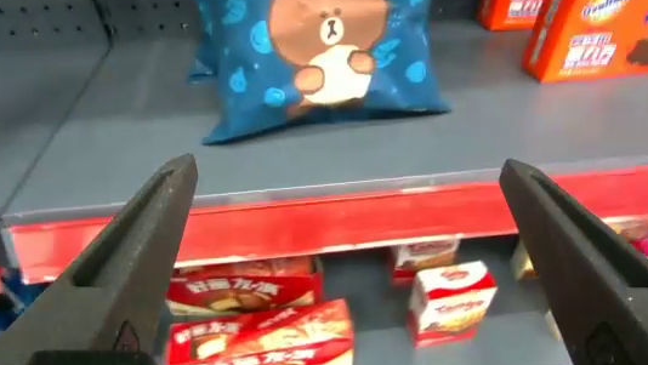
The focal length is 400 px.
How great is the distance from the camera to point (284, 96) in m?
0.302

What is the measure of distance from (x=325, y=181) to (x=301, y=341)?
317 mm

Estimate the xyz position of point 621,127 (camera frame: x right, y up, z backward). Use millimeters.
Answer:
(242, 44, -320)

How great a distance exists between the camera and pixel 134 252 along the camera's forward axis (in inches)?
3.24

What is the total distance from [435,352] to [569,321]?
0.585 m

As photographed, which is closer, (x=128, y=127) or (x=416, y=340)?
(x=128, y=127)

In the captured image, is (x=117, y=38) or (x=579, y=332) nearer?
(x=579, y=332)

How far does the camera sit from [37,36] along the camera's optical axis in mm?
456

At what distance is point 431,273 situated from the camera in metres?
0.558

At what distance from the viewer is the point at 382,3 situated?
29.5 centimetres

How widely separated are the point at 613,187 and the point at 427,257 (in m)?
0.387

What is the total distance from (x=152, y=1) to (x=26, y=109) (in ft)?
0.587

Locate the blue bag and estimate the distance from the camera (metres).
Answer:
[318, 35], 0.296 metres

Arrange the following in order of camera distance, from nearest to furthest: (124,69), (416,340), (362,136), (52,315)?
(52,315), (362,136), (124,69), (416,340)

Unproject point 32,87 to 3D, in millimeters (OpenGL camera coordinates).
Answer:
(-295, 96, -398)

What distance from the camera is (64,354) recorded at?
0.195 feet

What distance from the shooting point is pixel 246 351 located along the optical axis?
0.507 m

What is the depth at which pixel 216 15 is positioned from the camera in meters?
0.304
